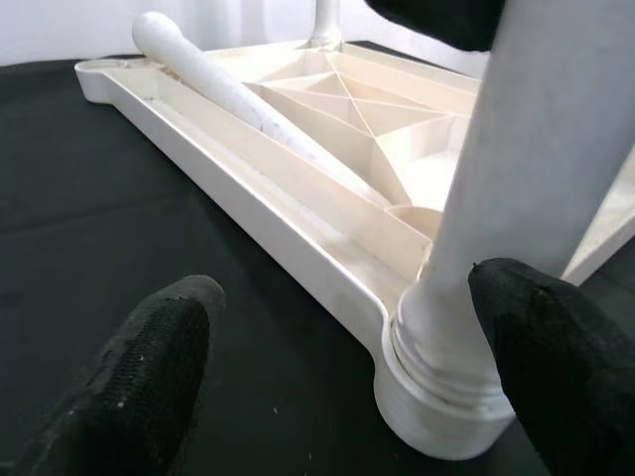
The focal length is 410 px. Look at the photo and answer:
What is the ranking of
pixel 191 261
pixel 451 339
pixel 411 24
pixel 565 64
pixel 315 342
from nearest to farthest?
pixel 565 64, pixel 411 24, pixel 451 339, pixel 315 342, pixel 191 261

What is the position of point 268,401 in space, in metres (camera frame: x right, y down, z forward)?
(-0.020, 0.063, 0.155)

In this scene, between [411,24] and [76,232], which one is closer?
[411,24]

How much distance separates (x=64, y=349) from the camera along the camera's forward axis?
0.169m

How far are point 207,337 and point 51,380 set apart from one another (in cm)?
11.3

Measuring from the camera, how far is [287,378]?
0.535ft

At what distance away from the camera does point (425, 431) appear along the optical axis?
5.26 inches

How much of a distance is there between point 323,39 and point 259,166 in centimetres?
30.7

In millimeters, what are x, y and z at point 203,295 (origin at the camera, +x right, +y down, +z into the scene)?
(-25, 12, 87)

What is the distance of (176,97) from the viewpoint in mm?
359

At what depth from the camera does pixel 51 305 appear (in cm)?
18.7

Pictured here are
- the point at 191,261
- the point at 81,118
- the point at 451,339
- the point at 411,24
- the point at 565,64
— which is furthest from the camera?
the point at 81,118

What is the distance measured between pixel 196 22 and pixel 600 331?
64.6cm

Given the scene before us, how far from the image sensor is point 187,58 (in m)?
0.336

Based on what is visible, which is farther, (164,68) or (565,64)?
(164,68)

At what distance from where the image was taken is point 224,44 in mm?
618

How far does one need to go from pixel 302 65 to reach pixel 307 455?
16.43 inches

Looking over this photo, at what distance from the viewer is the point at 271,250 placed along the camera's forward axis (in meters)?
0.210

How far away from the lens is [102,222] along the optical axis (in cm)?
24.1

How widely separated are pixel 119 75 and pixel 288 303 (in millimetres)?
299

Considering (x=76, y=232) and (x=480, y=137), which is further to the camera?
(x=76, y=232)

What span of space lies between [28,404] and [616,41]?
20.5 centimetres

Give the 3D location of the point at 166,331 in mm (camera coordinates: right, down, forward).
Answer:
(-27, 17, 71)
